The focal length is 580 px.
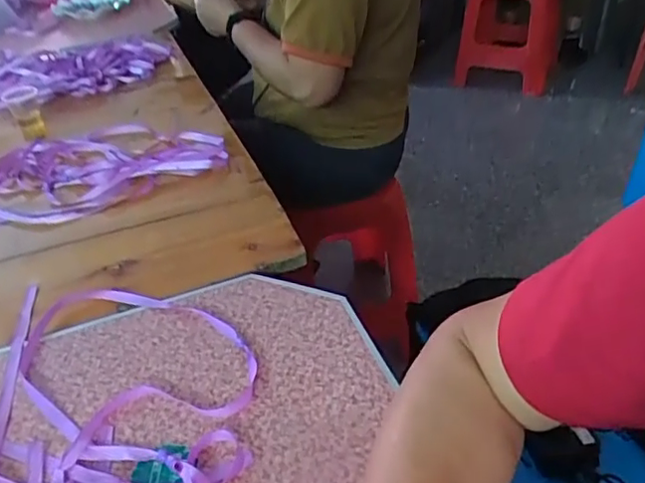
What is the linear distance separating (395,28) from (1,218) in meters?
0.614

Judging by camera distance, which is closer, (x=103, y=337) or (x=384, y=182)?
(x=103, y=337)

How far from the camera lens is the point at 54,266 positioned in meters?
0.591

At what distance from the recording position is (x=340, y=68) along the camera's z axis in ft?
2.985

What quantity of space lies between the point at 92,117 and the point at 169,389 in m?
0.715

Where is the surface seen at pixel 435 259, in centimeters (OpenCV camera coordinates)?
(31.5, 5.1, 163.5)

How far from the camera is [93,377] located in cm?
47.2

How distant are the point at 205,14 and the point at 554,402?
3.586 feet

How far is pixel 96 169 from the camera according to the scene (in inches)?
29.24

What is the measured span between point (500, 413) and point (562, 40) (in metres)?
1.862

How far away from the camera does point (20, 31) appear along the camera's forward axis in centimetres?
134.4

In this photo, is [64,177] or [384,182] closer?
[64,177]

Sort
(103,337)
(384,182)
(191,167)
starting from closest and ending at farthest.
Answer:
(103,337) < (191,167) < (384,182)

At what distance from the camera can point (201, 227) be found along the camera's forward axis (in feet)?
2.049

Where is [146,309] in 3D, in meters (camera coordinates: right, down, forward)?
(-0.163, 0.063, 0.531)

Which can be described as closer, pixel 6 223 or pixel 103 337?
pixel 103 337

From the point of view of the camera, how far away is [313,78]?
938mm

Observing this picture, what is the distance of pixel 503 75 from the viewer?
92.78 inches

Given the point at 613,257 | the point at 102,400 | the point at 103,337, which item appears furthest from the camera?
the point at 103,337

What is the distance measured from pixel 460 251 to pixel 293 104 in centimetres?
87.6

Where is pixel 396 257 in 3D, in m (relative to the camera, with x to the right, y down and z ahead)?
(0.196, 0.044, 1.550)

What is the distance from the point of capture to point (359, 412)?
0.428 meters

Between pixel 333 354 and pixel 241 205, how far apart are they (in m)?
0.250
